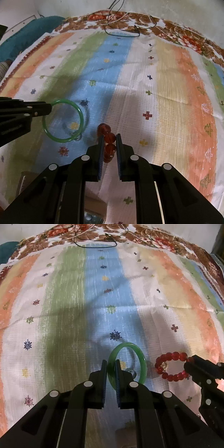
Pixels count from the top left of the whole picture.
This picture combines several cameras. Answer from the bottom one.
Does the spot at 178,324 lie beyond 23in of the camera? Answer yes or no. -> No
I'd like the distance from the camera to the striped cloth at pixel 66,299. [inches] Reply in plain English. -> Estimated at 9.2in.
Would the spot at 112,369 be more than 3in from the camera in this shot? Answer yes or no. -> Yes
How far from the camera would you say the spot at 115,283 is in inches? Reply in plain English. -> Its depth is about 10.5in.
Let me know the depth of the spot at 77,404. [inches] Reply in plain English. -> The depth is 2.2in.
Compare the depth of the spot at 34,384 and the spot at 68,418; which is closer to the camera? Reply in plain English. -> The spot at 68,418 is closer to the camera.
